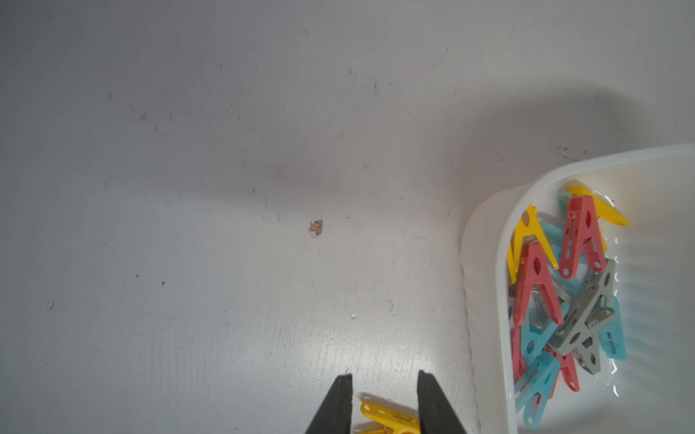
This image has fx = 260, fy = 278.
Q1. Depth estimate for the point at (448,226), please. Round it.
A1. 19 cm.

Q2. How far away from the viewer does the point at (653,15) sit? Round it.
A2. 20 cm.

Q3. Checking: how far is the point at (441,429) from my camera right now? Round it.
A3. 6 cm.

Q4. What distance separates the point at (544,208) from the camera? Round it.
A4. 20 cm.

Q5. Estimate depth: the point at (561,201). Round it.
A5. 20 cm.

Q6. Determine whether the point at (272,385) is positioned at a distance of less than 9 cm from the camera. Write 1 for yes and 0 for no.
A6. 0

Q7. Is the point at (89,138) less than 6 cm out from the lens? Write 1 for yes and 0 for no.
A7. 0

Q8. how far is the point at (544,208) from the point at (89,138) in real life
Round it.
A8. 32 cm.

